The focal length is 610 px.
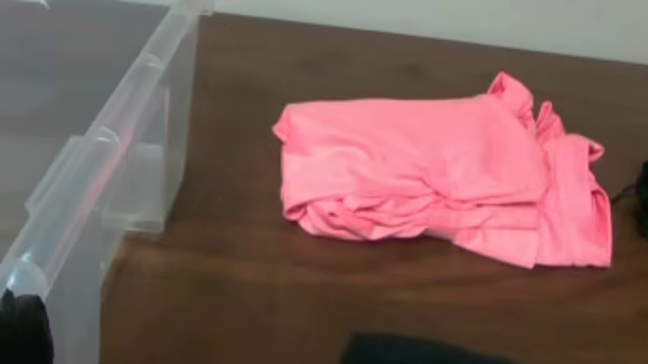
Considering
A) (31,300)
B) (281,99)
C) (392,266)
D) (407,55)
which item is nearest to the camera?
(31,300)

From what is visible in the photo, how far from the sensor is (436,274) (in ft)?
1.13

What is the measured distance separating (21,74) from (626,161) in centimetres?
42.8

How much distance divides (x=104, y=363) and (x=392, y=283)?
0.15 metres

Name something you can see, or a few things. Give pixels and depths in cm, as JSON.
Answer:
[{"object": "pink shirt", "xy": [432, 174], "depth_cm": 35.5}]

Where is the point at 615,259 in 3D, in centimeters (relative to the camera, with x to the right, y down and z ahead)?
(17.8, 4.7, 37.0)

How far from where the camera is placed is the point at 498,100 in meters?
0.41

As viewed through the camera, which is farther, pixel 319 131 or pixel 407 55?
pixel 407 55

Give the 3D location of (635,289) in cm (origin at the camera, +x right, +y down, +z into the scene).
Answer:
(18.1, 6.2, 35.1)

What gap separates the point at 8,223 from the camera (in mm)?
330

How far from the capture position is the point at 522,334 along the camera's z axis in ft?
1.04

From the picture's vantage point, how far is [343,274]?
340 millimetres

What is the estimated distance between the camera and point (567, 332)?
0.32 m

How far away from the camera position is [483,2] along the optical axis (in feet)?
1.92

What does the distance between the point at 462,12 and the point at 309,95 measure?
207 mm

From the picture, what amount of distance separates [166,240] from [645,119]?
1.362 ft

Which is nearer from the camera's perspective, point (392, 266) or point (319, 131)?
point (392, 266)

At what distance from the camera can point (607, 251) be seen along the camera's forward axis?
1.156 feet
